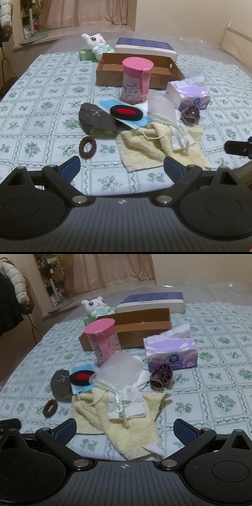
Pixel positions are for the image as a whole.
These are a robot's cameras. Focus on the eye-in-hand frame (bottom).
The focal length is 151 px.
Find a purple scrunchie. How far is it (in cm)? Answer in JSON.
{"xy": [161, 376], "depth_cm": 34.4}
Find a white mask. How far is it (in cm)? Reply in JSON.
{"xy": [125, 405], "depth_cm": 30.7}
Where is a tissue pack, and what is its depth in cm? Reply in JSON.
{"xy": [171, 351], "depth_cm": 35.2}
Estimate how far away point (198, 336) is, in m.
0.473
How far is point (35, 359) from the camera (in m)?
0.641
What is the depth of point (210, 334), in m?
0.474
